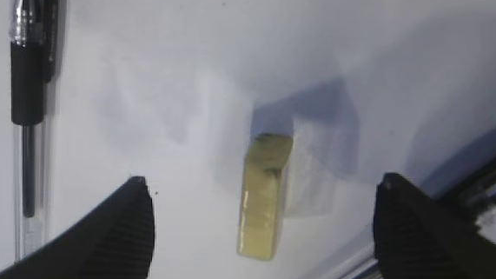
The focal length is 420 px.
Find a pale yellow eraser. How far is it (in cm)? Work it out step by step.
Location: (269, 150)
Edge pixels: (251, 257), (271, 135)
Span in pixels = sqrt((271 - 251)**2 + (257 - 135)**2) = 124 px
Real span ~ 3.8 cm
Distance from the camera = focal length * real span / span in pixels = 420 * 3.8 / 124 = 12.9 cm
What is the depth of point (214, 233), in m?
0.16
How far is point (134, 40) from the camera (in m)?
0.14
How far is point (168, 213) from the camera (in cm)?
16.3
